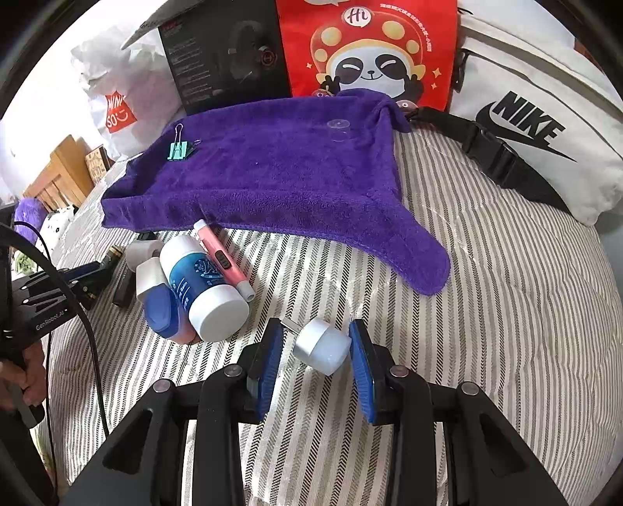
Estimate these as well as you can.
Q1. Estimate depth: the surface at (335, 380).
1: 0.123 m
2: 0.255 m
A1. 1: 0.123 m

Q2. Estimate the extra distance from the camera to the surface at (463, 367) compared with the surface at (247, 400).
1: 0.163 m
2: 0.087 m
3: 0.047 m
4: 0.025 m
A2. 3: 0.047 m

Q3. 0.4 m: is the surface at (353, 134) farther than that from the camera?
1: No
2: Yes
A3. 1: No

Q4. quick q: the surface at (517, 233) under 0.4 m from the cam?
1: Yes
2: No
A4. 1: Yes

Q5. Check whether the surface at (267, 210) lies at a greater depth than the surface at (218, 107).
1: Yes
2: No
A5. 2: No

